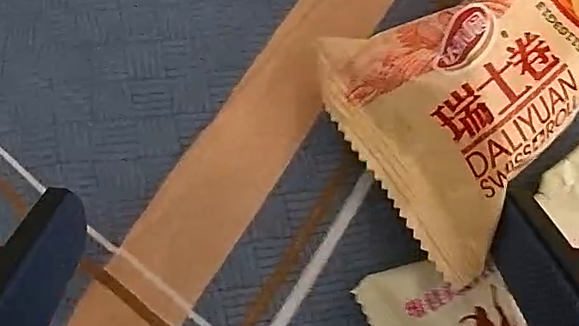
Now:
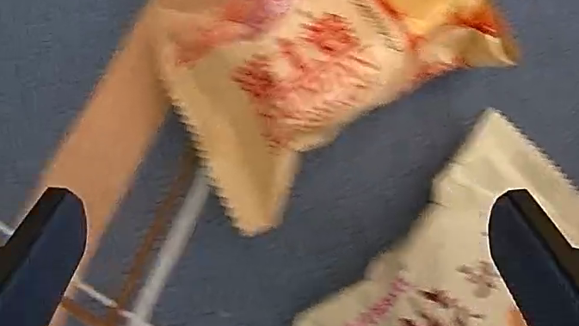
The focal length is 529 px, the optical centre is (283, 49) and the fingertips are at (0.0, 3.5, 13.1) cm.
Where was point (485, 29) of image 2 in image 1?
out of view
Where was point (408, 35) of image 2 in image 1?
out of view
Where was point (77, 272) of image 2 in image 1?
[187, 299]
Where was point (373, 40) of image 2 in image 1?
[570, 59]
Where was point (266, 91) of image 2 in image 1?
[478, 123]
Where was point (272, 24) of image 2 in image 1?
[478, 48]
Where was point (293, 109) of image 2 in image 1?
[509, 143]
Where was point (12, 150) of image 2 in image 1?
[117, 152]
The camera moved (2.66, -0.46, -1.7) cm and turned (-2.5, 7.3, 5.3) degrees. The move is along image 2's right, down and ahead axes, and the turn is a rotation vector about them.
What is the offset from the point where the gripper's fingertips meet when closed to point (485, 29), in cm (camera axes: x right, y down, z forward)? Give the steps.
In image 1: out of view, so can't triangulate
Depth: about 15.0 cm
Right of the camera: about 6.0 cm
Down from the camera: about -0.6 cm
Offset = (right, down, depth) - fingertips = (6.0, -0.6, 15.0) - (0.0, 3.5, 13.1) = (6.0, -4.1, 1.9) cm
Between the fingers? no
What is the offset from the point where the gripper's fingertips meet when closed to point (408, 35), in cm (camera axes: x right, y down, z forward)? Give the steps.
In image 1: out of view, so can't triangulate
Depth: about 13.7 cm
Right of the camera = (x - centre x) * depth / focal length = (408 - 283) * 13.7 / 529 = 3.2 cm
Down from the camera = (y - centre y) * depth / focal length = (35 - 49) * 13.7 / 529 = -0.4 cm
Offset = (right, down, depth) - fingertips = (3.2, -0.4, 13.7) - (0.0, 3.5, 13.1) = (3.2, -3.9, 0.6) cm
Between the fingers? no
